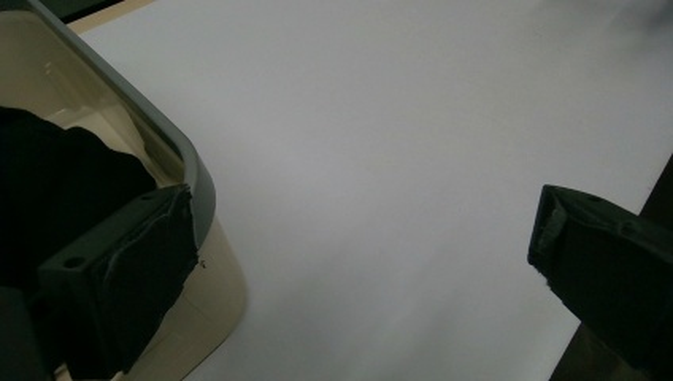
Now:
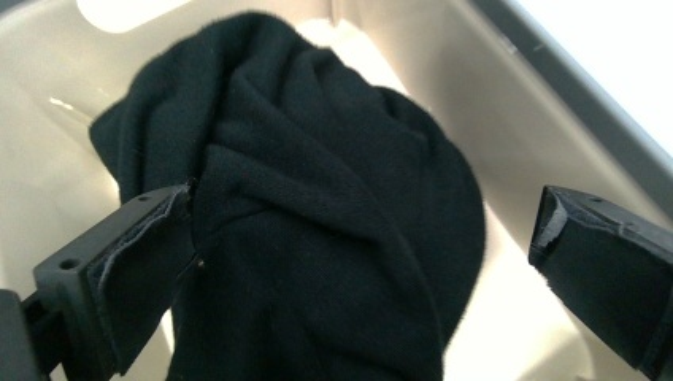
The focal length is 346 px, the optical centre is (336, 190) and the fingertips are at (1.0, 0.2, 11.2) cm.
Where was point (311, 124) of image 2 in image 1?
out of view
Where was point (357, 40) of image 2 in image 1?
[93, 116]
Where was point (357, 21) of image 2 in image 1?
[92, 106]
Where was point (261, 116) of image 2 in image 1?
out of view
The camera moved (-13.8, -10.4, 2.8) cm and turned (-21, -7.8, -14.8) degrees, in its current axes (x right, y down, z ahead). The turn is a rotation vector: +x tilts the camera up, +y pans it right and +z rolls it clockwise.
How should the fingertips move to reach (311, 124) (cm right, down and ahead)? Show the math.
Same point in image 1: out of view, so can't triangulate
Estimated depth ≈ 13.0 cm
Right of the camera = (x − centre x) × depth ÷ focal length = (311 − 336) × 13.0 ÷ 346 = -0.9 cm
Down from the camera = (y − centre y) × depth ÷ focal length = (124 − 190) × 13.0 ÷ 346 = -2.5 cm
From the fingertips = (right, down, depth) − fingertips = (-0.9, -2.5, 13.0) − (1.0, 0.2, 11.2) = (-1.9, -2.7, 1.8) cm
Would closing now pinch that exact spot? no
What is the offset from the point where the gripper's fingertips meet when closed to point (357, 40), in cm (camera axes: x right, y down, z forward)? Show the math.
Same point in image 1: (93, 116)
Lens distortion: small
Corrected for the turn = (93, 116) rotated by (21, 7.8, 14.8) degrees = (165, -86)
Disparity in x = 165 − 357 = -192 px
Pixels from centre = 165 − 336 = -171 px
Depth = (focal length × move right − pixels from centre × move ahead) ÷ disparity = (346 × (-13.8) − (-171) × 2.8) ÷ (-192) = (-4774.8 − (-478.8)) ÷ (-192) = -4296 ÷ (-192) = 22.4 cm
Right of the camera = (x − centre x) × depth ÷ focal length = (357 − 336) × 22.4 ÷ 346 = 1.4 cm
Down from the camera = (y − centre y) × depth ÷ focal length = (40 − 190) × 22.4 ÷ 346 = -9.7 cm
From the fingertips = (right, down, depth) − fingertips = (1.4, -9.7, 22.4) − (1.0, 0.2, 11.2) = (0.4, -9.9, 11.2) cm
Would closing now pinch that exact spot? no
